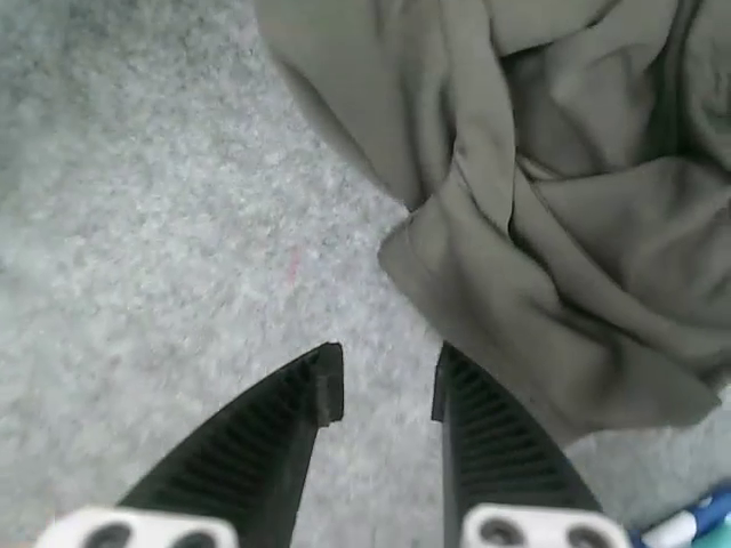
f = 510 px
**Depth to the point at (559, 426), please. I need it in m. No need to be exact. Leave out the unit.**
0.21

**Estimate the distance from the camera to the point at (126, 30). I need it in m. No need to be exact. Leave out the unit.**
0.16

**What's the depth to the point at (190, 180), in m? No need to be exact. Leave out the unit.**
0.18

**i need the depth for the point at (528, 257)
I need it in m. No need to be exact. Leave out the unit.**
0.19

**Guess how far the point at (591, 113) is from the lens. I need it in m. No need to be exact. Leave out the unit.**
0.18

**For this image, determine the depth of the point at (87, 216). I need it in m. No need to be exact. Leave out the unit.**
0.18

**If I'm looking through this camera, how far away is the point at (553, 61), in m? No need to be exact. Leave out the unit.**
0.17

